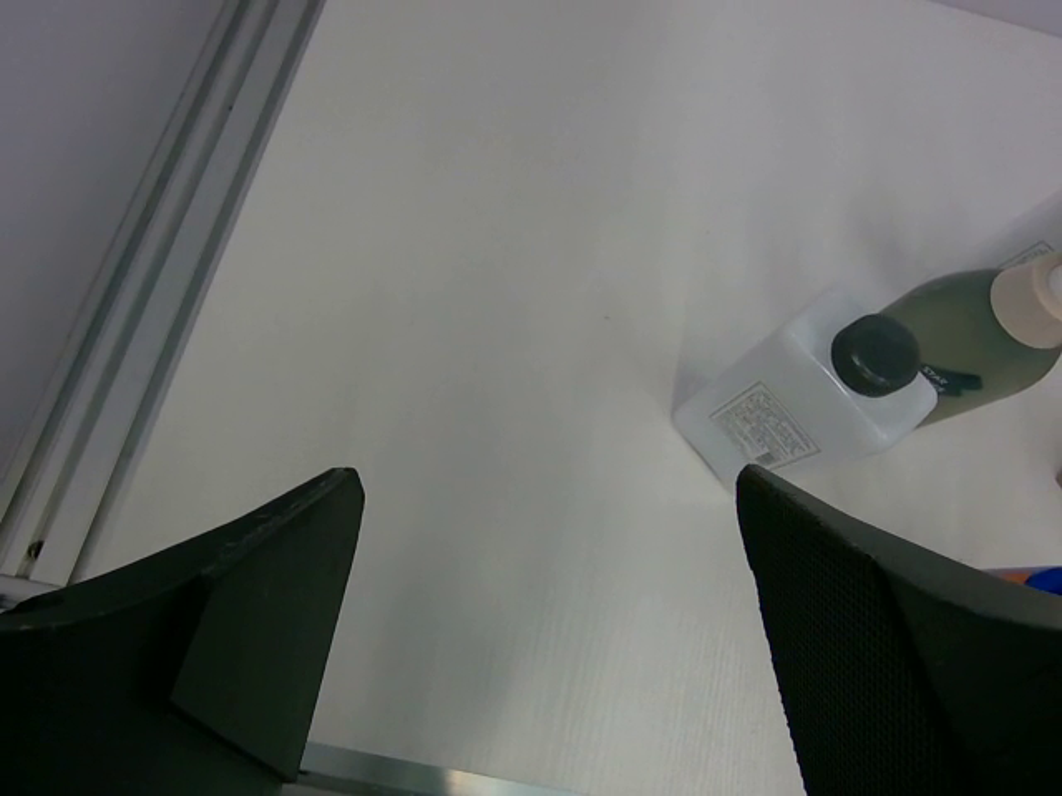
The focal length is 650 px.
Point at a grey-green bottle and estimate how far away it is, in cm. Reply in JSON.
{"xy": [986, 327], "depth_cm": 34.0}
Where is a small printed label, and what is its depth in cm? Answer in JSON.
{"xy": [757, 423], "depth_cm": 35.2}
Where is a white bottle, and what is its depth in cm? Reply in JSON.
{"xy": [832, 390], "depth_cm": 29.0}
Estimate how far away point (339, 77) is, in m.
0.491
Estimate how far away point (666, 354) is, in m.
0.458
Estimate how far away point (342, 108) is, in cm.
48.4
